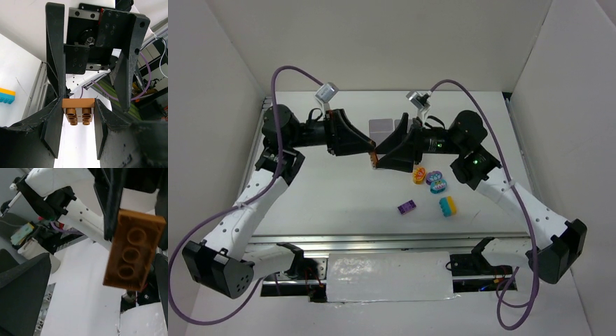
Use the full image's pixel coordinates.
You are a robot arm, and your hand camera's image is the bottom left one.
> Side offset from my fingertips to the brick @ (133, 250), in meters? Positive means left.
-0.023
